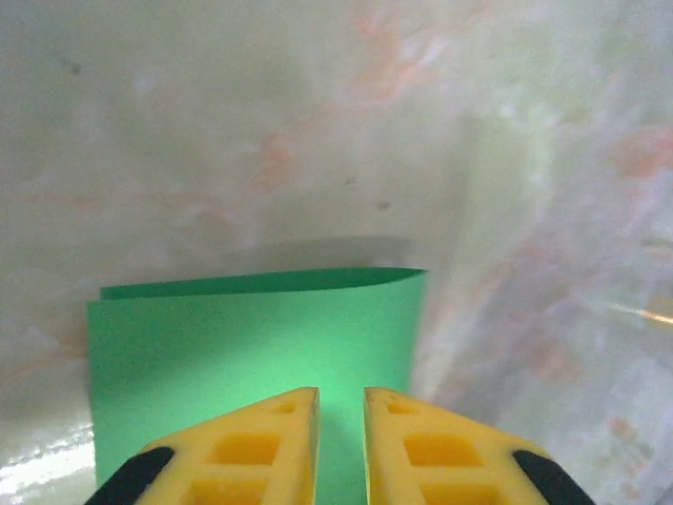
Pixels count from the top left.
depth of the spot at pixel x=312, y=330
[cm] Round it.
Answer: Roughly 12 centimeters
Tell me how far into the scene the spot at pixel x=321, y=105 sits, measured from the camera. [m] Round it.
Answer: Roughly 0.12 meters
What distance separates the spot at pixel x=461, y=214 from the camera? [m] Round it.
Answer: Roughly 0.16 meters
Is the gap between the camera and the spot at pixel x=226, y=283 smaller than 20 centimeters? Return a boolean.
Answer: True
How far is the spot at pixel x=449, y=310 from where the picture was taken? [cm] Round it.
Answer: Roughly 17 centimeters
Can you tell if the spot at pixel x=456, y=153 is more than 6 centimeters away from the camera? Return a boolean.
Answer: True
